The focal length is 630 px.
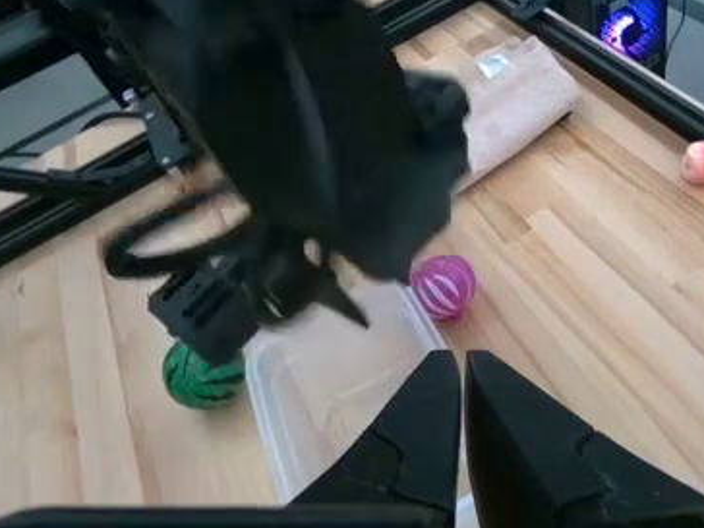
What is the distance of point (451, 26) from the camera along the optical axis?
2.434 ft

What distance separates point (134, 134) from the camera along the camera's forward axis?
802mm

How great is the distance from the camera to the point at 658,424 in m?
0.382

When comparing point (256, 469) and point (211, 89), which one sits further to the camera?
point (256, 469)

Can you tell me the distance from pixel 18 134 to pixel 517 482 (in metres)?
2.757

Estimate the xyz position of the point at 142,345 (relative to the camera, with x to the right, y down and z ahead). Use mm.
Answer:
(-186, 73, 579)

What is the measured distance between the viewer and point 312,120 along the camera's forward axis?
7.15 inches

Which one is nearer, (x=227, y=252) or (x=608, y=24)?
(x=227, y=252)

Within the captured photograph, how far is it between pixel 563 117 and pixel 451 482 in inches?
22.78

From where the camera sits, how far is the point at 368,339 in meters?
0.448

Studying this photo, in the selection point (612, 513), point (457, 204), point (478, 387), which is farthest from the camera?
point (457, 204)

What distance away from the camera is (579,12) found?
0.684 meters

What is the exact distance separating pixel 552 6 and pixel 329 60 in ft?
1.969

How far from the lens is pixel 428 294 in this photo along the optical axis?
1.511ft

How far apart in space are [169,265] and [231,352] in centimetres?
4.8

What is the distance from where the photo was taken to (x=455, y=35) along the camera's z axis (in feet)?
2.382

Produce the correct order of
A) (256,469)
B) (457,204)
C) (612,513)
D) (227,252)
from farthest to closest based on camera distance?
(457,204) → (256,469) → (227,252) → (612,513)

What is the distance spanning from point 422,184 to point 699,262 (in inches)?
12.17

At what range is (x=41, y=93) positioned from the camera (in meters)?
2.609

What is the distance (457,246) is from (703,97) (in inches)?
61.62

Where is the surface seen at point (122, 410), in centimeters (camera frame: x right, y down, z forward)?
(-18.9, 12.2, 53.8)

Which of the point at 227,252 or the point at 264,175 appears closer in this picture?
the point at 264,175

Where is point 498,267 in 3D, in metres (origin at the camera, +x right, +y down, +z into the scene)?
(0.119, 0.003, 0.500)
